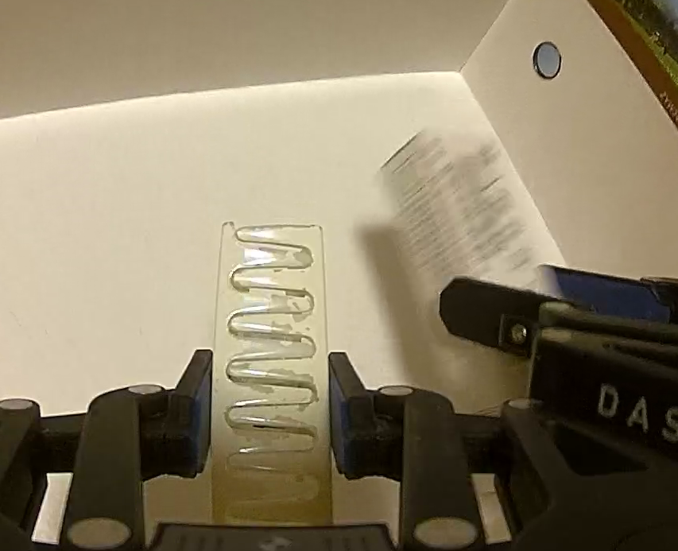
nearest to cam (the spot at pixel column 437, row 448|the spot at pixel column 70, row 389)	the spot at pixel column 437, row 448
the spot at pixel column 70, row 389 distance from the spot at pixel column 186, row 348	48 millimetres
the spot at pixel column 127, row 482 z-depth	72 millimetres
the spot at pixel column 635, row 500 distance from lens	66 millimetres
